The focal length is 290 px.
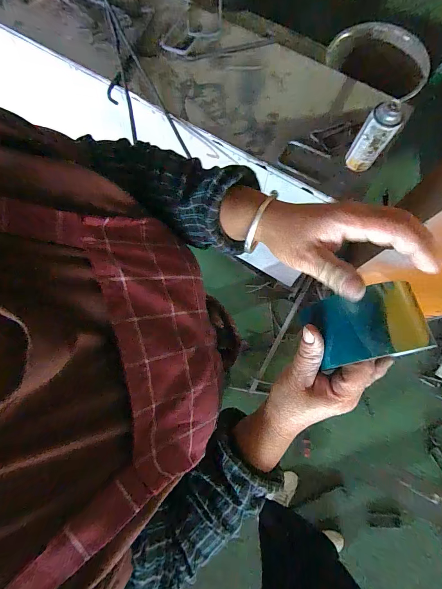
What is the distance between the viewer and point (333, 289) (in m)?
0.24

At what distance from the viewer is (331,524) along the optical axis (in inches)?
48.05

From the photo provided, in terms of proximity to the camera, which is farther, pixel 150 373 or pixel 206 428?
pixel 206 428

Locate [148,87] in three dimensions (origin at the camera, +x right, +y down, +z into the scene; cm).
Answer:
(-17.8, -50.7, 71.8)

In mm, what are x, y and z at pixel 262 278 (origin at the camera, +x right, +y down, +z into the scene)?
(196, -74, 1378)

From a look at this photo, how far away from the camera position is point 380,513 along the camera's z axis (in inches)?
47.68

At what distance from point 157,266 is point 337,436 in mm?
1281

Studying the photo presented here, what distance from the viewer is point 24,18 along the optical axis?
2.590 feet

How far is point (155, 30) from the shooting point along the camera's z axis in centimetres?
75.8

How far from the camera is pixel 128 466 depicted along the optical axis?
0.22 metres

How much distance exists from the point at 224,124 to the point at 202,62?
18.1cm

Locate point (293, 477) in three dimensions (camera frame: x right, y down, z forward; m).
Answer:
(0.291, 0.738, 1.182)

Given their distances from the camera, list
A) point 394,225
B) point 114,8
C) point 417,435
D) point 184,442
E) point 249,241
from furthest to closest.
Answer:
1. point 417,435
2. point 114,8
3. point 249,241
4. point 184,442
5. point 394,225

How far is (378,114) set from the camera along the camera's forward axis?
1.778 ft

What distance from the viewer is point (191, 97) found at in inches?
28.36

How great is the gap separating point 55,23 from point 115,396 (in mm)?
1025

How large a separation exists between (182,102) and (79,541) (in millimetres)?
823

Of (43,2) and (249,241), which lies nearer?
(249,241)

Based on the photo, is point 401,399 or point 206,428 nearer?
point 206,428

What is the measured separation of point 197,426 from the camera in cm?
27.5

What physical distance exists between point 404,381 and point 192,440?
53.52 inches

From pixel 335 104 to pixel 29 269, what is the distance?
2.530 ft

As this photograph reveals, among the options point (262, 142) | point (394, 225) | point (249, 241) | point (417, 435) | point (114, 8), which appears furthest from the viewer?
point (417, 435)
